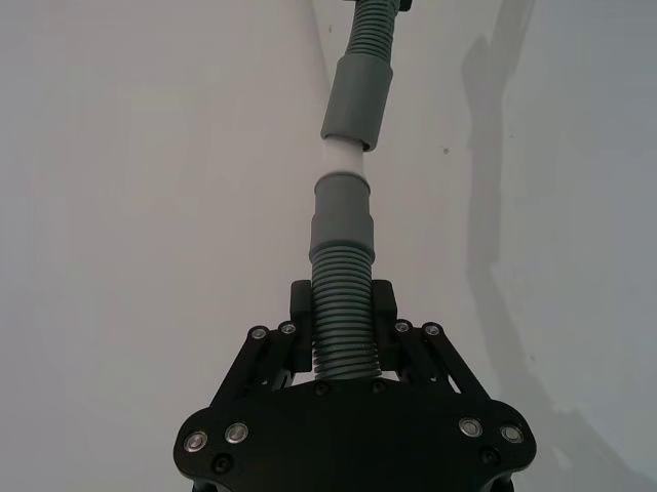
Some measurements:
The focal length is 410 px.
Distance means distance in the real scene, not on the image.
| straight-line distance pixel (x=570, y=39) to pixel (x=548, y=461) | 22 cm |
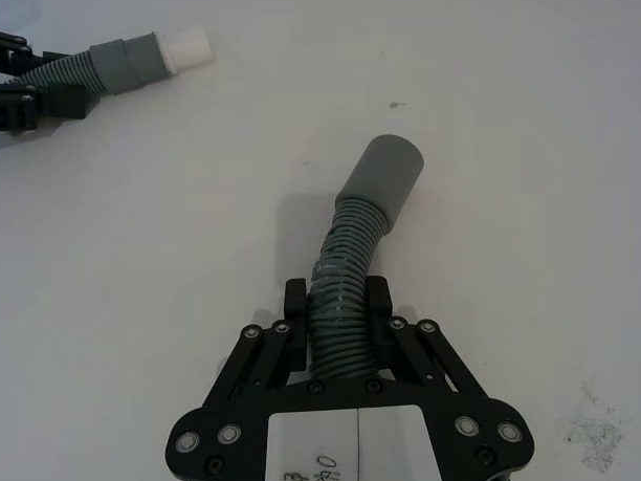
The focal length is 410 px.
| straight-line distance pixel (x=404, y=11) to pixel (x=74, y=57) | 20 cm |
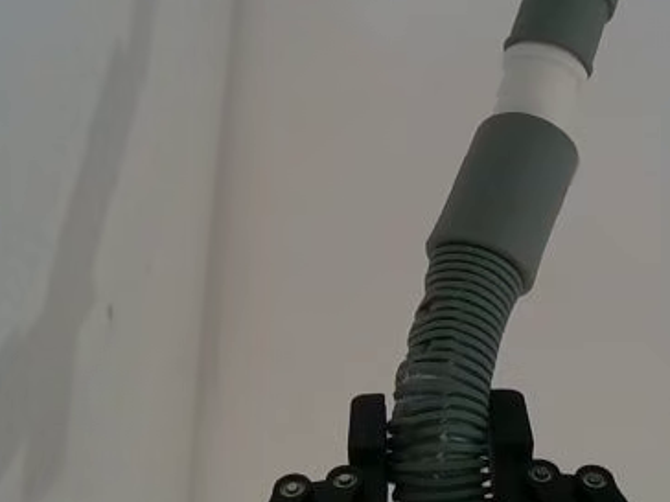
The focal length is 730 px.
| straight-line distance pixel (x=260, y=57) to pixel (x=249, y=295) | 16 cm |
